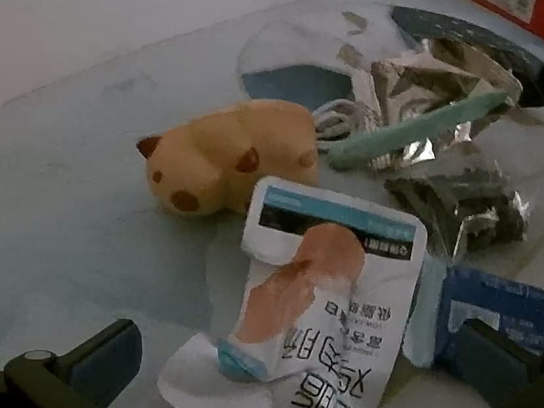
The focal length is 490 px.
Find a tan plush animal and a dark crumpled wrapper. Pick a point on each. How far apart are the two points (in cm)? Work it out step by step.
Tan plush animal: pixel (219, 157), depth: about 19.1 cm
Dark crumpled wrapper: pixel (462, 201), depth: about 19.7 cm
Offset across the image: about 10.1 cm
Depth offset = 19.7 - 19.1 = 0.6 cm
Total distance = sqrt(offset across the image^2 + depth offset^2) = sqrt(10.1^2 + 0.6^2) = 10.1 cm
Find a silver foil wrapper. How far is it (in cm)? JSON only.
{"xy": [436, 84], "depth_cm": 24.1}
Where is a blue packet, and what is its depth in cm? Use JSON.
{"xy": [521, 320], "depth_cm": 16.6}
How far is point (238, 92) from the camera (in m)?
0.30
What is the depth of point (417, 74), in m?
0.24
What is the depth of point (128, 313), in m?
0.18
